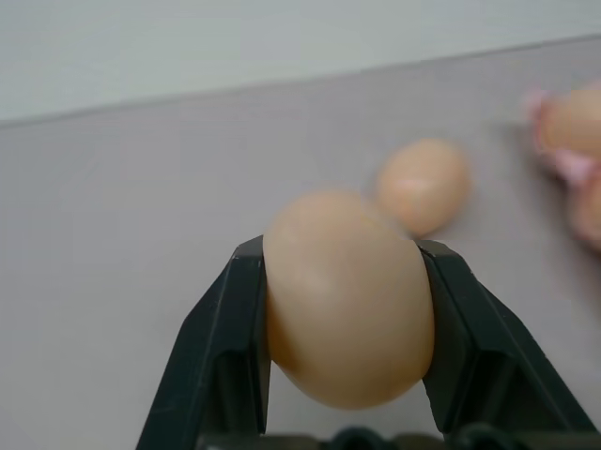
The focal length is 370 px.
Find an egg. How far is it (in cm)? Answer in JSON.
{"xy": [351, 318], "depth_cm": 6.8}
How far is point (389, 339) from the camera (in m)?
0.07
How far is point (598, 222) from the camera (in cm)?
15.3
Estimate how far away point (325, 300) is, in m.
0.07
